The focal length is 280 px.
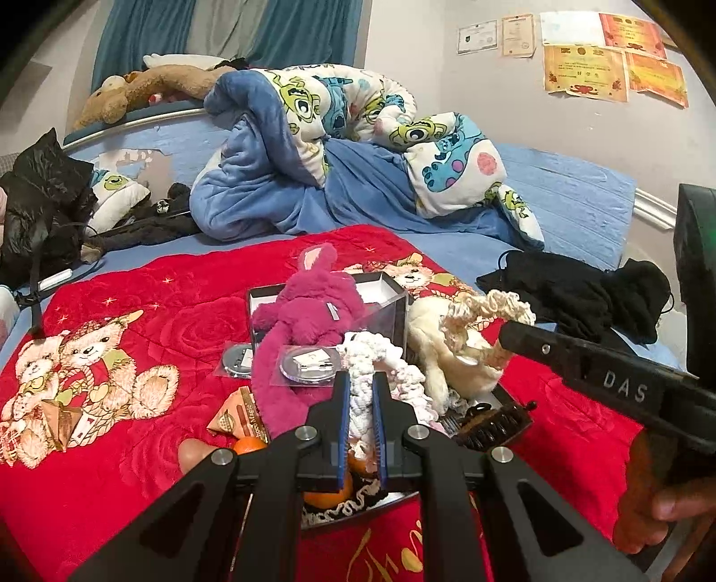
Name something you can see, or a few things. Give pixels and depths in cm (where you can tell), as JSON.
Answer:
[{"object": "rumpled blue quilt", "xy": [340, 147], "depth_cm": 78.3}, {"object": "white crocheted scrunchie", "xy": [374, 358]}, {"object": "magenta plush rabbit", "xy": [313, 304], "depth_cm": 27.0}, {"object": "red blanket", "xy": [134, 286], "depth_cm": 40.6}, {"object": "cream scrunchie", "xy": [486, 309], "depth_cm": 15.8}, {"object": "dark comb", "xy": [492, 425], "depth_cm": 18.7}]

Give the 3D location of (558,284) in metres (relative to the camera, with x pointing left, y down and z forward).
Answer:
(-0.391, -0.043, 0.431)

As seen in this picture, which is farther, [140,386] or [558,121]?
[558,121]

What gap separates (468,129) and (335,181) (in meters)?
0.51

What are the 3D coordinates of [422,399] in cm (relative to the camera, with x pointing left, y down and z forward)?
(-3.0, 4.4, 12.4)

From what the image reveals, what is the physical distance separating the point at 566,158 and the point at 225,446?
3.850 feet

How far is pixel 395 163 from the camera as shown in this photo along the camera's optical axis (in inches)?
32.94

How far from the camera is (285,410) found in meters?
0.18

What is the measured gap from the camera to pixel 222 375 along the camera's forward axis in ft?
0.89

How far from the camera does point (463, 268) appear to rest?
0.59 meters

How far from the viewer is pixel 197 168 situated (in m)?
0.90

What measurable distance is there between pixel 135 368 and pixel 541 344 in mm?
400

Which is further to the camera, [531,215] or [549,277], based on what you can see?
[531,215]

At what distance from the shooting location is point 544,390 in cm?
26.4

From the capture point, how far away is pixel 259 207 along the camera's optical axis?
2.215 ft

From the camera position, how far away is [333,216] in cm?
77.0

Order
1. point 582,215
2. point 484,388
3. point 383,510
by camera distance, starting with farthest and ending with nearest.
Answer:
1. point 582,215
2. point 484,388
3. point 383,510

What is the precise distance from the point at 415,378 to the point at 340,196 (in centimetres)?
73.8
